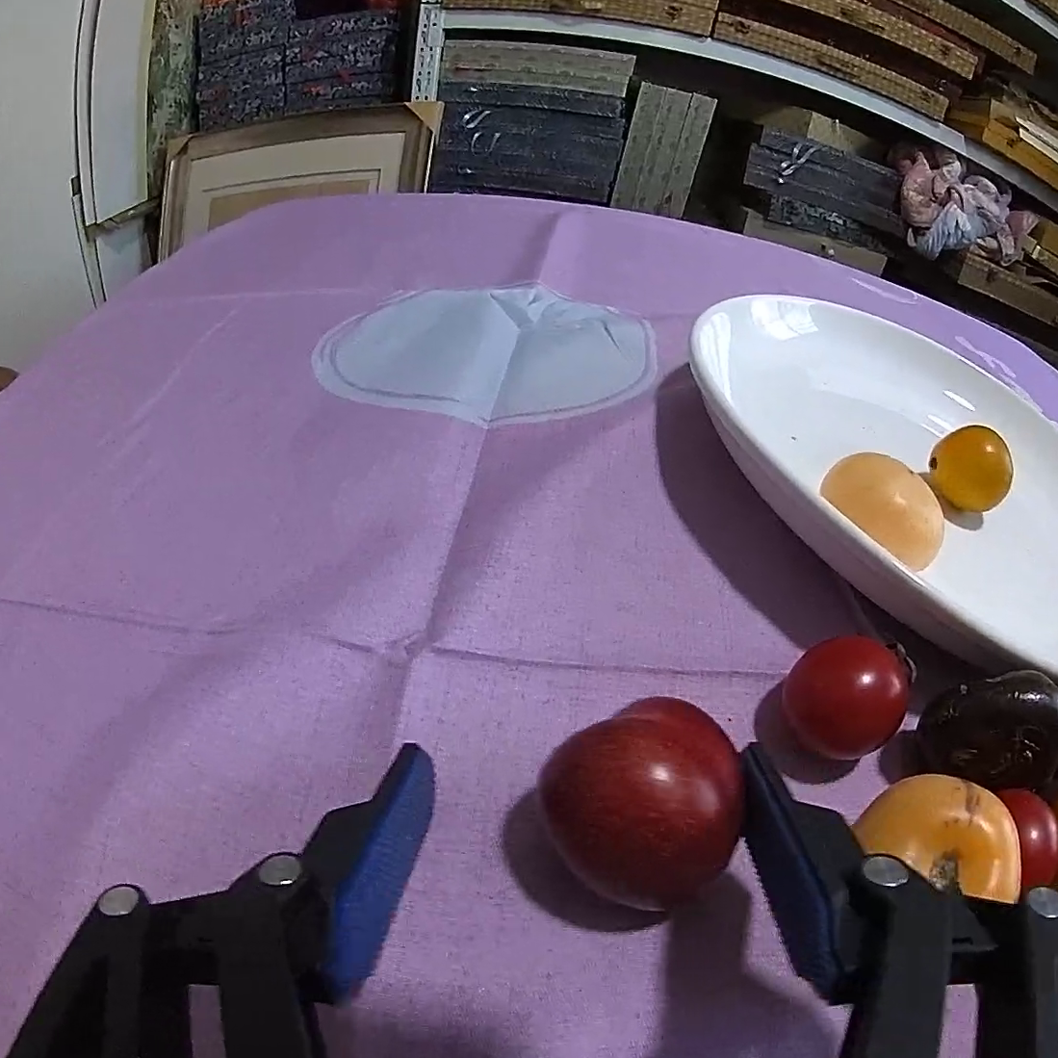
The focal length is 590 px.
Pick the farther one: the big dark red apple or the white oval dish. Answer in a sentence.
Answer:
The white oval dish is farther.
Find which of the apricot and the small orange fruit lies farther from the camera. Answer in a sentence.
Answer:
It's the small orange fruit.
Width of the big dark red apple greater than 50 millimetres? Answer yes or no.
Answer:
No
